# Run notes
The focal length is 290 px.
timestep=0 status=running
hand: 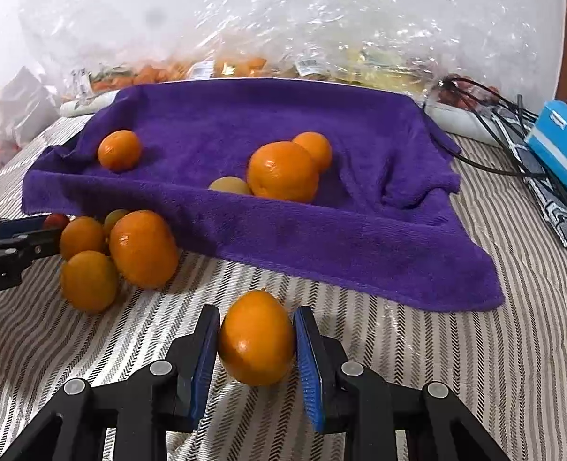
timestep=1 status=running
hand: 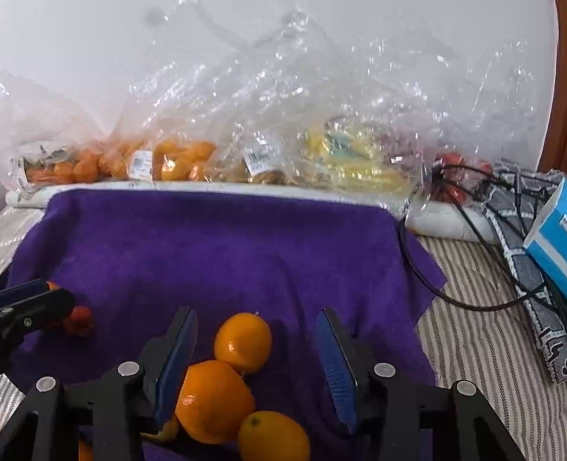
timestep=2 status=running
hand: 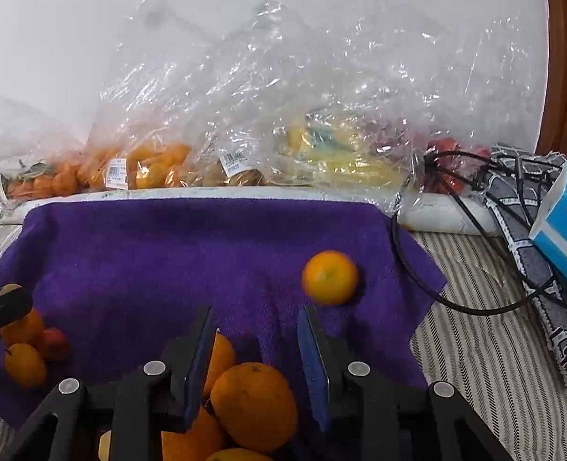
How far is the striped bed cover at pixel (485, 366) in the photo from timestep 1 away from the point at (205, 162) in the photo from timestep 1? Approximately 336 mm
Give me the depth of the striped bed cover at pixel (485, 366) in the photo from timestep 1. Approximately 149 mm
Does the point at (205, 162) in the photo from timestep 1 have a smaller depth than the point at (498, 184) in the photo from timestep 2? Nope
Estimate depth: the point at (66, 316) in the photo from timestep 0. Approximately 132 mm
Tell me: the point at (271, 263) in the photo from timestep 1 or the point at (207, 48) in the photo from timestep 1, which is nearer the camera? The point at (271, 263) in the photo from timestep 1
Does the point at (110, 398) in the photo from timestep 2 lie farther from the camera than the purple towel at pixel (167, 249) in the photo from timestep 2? Nope
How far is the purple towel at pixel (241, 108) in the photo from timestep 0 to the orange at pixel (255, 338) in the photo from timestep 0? Approximately 270 mm
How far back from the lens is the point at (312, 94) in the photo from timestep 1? Approximately 287 mm
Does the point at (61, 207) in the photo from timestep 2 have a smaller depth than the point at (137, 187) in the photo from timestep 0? Nope
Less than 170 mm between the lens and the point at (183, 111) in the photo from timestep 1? Nope
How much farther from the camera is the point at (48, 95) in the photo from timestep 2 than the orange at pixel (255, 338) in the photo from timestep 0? 173 mm
